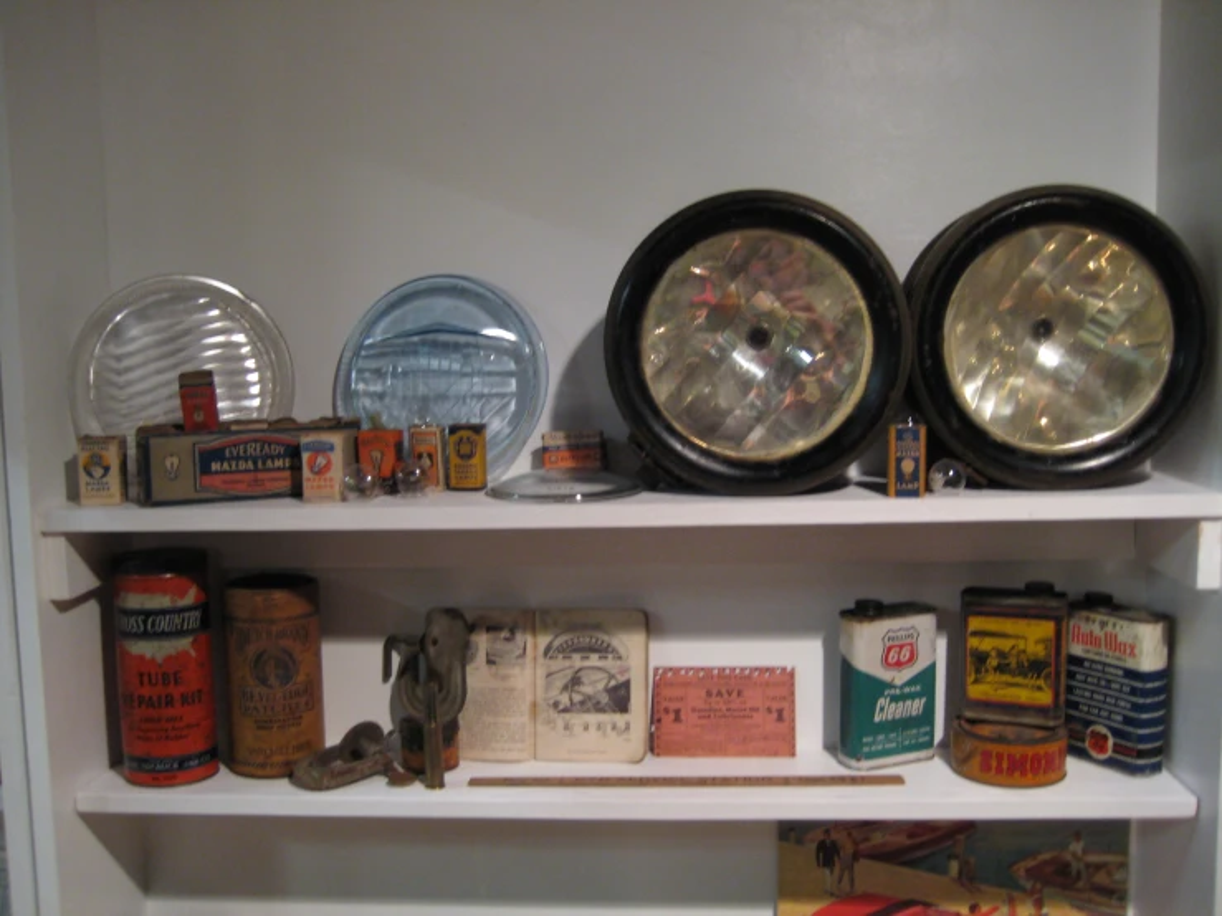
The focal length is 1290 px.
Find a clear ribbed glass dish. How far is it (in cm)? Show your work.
Location: (176, 346)
Endpoints: (73, 366), (286, 344)
Apparent size = √((286 - 73)² + (366 - 344)²) = 214 px
Physical size ≈ 18.6 cm
Depth = focal length × physical size / apparent size = 1290 × 18.6 / 214 = 112.1 cm
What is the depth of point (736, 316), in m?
1.039
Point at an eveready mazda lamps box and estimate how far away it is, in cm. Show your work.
Location: (229, 460)
Endpoints: (136, 473), (354, 442)
Apparent size = √((354 - 136)² + (473 - 442)²) = 220 px
Physical size ≈ 17.6 cm
Depth = focal length × physical size / apparent size = 1290 × 17.6 / 220 = 103.2 cm
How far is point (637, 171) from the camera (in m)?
1.114
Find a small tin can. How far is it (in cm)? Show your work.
Location: (164, 667)
Endpoints: (159, 551), (171, 784)
Apparent size = √((171 - 159)² + (784 - 551)²) = 233 px
Physical size ≈ 19.1 cm
Depth = focal length × physical size / apparent size = 1290 × 19.1 / 233 = 105.7 cm
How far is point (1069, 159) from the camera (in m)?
1.100
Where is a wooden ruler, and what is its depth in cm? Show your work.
Location: (678, 781)
Endpoints: (470, 784), (903, 781)
Apparent size = √((903 - 470)² + (784 - 781)²) = 433 px
Physical size ≈ 35.9 cm
Depth = focal length × physical size / apparent size = 1290 × 35.9 / 433 = 107.0 cm
